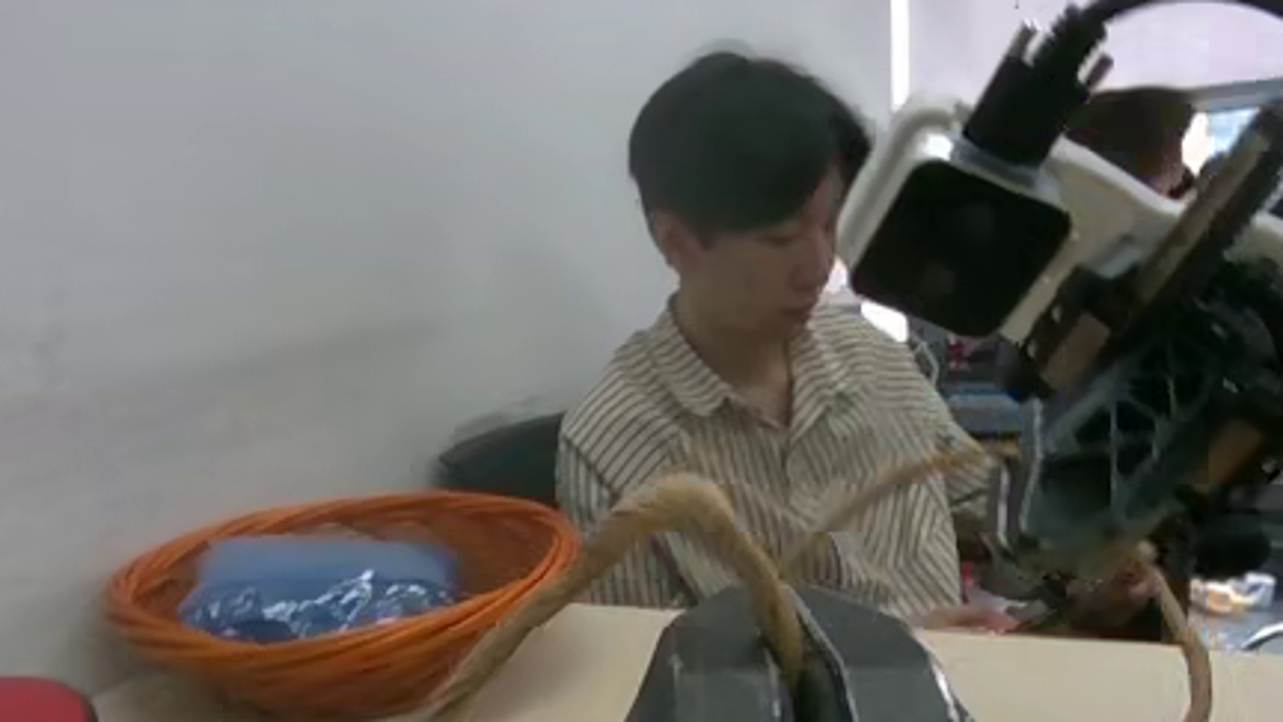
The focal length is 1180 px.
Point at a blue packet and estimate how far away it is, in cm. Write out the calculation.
Position in the image: (310, 586)
Opposite edges: (194, 588), (455, 588)
Span in pixels = 455 - 194 = 261 px
Actual span ≈ 16.1 cm
Distance from the camera = focal length × actual span / span in pixels = 1180 × 16.1 / 261 = 72.8 cm
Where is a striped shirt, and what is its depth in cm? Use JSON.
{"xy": [657, 456], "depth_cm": 99.1}
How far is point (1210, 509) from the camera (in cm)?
26.5
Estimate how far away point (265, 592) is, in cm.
71.3
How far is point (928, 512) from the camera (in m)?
1.068
